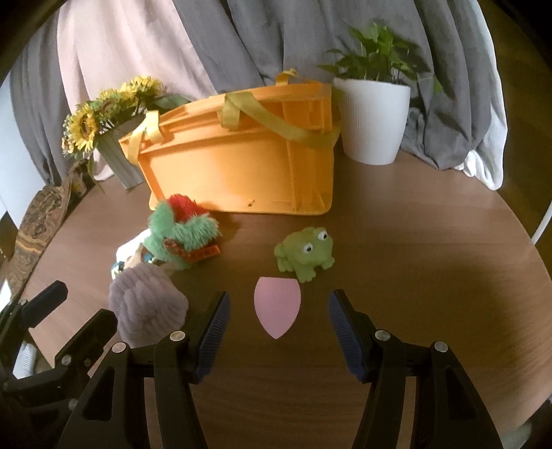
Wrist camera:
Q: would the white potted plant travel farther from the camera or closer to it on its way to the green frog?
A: Closer.
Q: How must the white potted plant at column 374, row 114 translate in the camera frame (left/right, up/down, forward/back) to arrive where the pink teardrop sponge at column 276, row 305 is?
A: 149 mm to the left, then 241 mm down, then 114 mm back.
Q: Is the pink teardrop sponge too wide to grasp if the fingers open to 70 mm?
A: No.
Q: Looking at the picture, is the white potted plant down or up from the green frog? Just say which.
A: Up.
